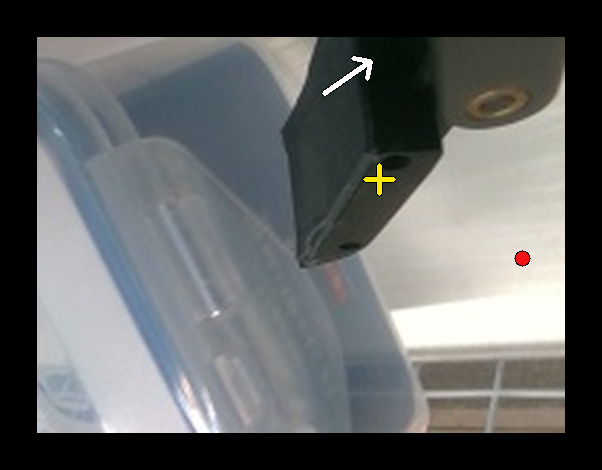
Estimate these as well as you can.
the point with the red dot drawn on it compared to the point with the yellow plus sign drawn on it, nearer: The point with the yellow plus sign drawn on it.
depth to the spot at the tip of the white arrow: 8.0 centimetres.
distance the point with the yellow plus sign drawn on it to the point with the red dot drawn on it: 37.8 centimetres.
